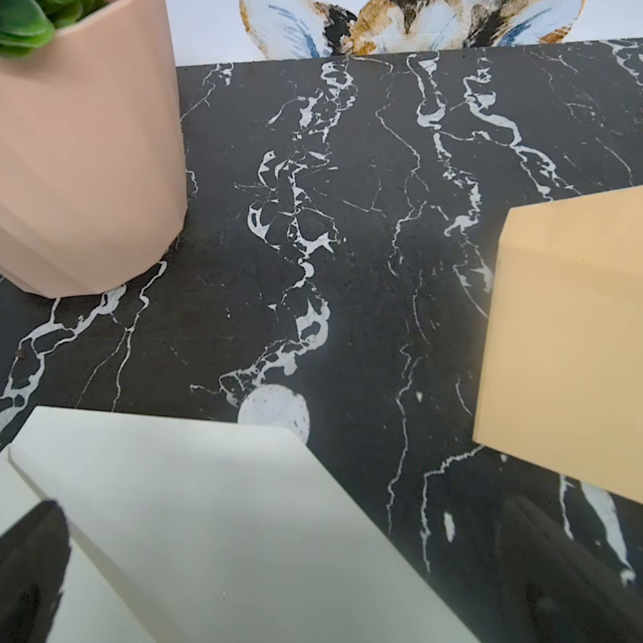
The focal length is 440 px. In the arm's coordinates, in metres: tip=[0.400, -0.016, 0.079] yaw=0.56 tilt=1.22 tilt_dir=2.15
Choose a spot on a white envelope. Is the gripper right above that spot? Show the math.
White envelope: pixel (235, 572)
Spot straight below the gripper: (296, 590)
Error right in the picture ≈ -0.022 m
Error up in the picture ≈ 0.005 m
Picture right, in the arm's axes = (cos(yaw), sin(yaw)) = (cos(0.56), sin(0.56)) = (0.847, 0.531)
Picture up, in the arm's axes = (-sin(yaw), cos(yaw)) = (-0.531, 0.847)
Move = error right × picture right + error up × picture up = -0.022 × (0.847, 0.531) + 0.005 × (-0.531, 0.847) = (-0.021, -0.007) m
New position = tip + move = (0.400, -0.016) + (-0.021, -0.007) = (0.379, -0.023) m
Distance to move = √((-0.021)² + (-0.007)²) = 0.022 m
Lined up (within 0.02 m)? 0.022 ≥ 0.02, so no
